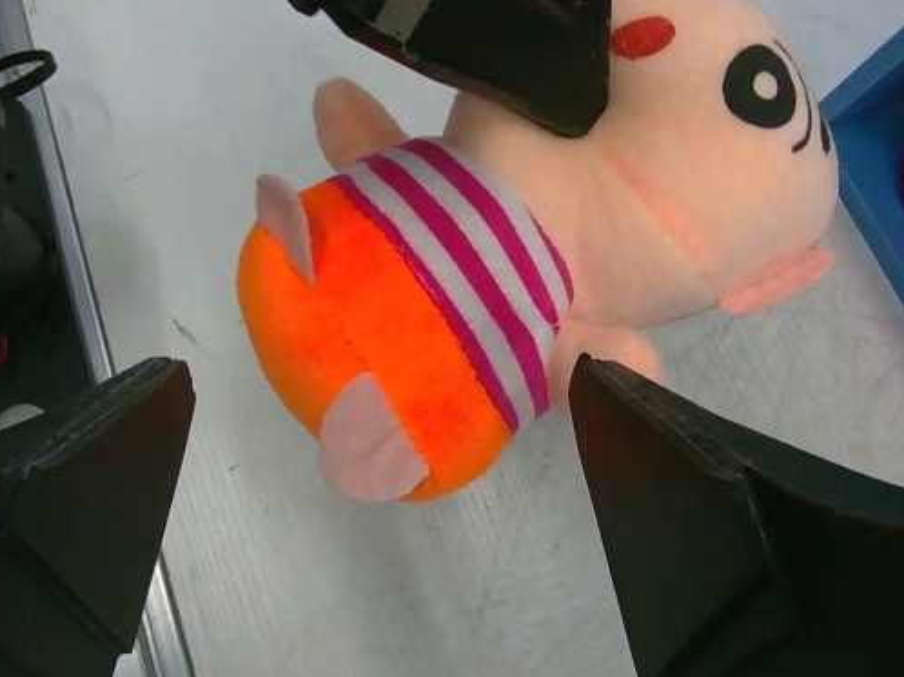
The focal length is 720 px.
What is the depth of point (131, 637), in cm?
11.6
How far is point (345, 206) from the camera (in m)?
0.17
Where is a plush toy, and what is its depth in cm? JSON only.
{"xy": [427, 293], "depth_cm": 16.1}
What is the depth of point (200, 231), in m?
0.38
